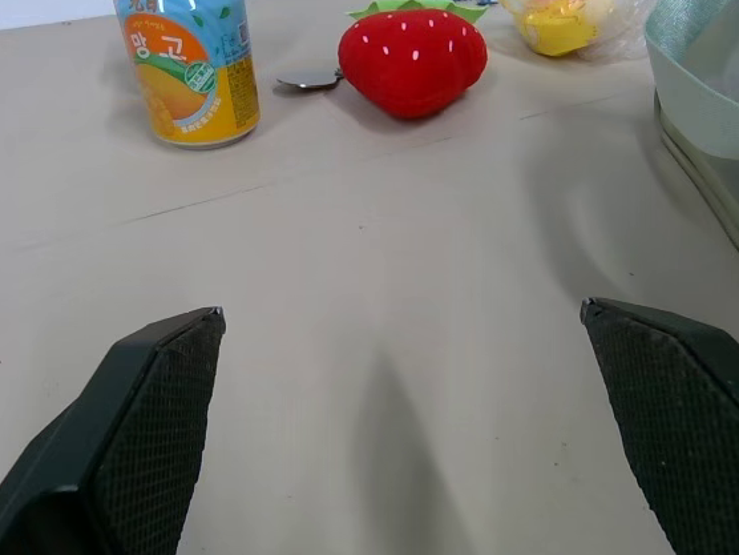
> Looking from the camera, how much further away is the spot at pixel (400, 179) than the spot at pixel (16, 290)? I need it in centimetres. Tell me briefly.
Roughly 6.6 cm.
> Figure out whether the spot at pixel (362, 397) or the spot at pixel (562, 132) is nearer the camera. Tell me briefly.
Pretty sure it's the spot at pixel (362, 397).
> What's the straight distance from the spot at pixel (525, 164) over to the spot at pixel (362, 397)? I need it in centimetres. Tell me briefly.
About 17.0 cm, straight-line.
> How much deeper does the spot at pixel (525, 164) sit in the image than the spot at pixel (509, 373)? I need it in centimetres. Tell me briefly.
Just about 10.3 cm.
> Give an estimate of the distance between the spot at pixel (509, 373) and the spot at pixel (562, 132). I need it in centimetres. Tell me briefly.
Around 18.7 cm.
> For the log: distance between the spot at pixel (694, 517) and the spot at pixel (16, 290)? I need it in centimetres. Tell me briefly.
Estimated: 23.6 cm.
